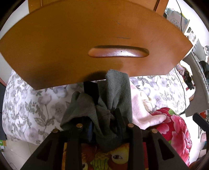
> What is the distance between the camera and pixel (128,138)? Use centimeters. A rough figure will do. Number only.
6
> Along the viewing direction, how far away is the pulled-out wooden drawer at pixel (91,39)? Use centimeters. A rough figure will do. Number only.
8
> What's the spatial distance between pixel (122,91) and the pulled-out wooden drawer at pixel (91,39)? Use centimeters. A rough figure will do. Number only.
9
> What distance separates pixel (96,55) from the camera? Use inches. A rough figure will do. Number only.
4
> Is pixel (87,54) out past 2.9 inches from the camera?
yes
